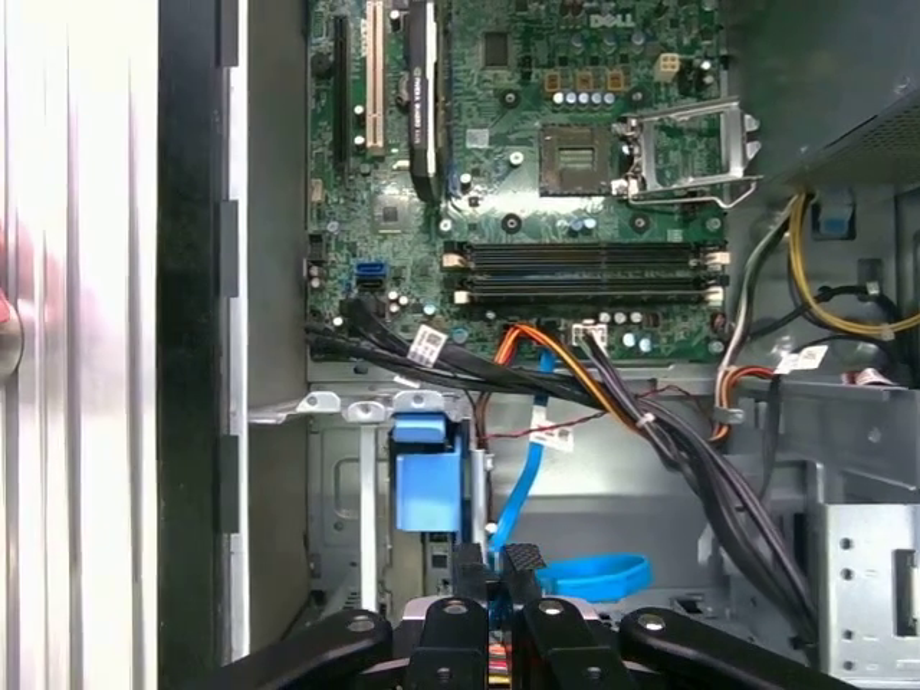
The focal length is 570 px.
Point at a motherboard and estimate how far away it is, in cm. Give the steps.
Pixel: (509, 154)
Edge pixels: (308, 174), (732, 182)
Size in the image = √((732 − 308)² + (182 − 174)²) = 424 px
Physical size ≈ 24.0 cm
Depth = focal length × physical size ÷ size in the image = 570 × 24.0 ÷ 424 = 32.3 cm
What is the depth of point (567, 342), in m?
0.311
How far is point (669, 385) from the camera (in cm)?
33.6
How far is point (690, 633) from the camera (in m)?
0.107
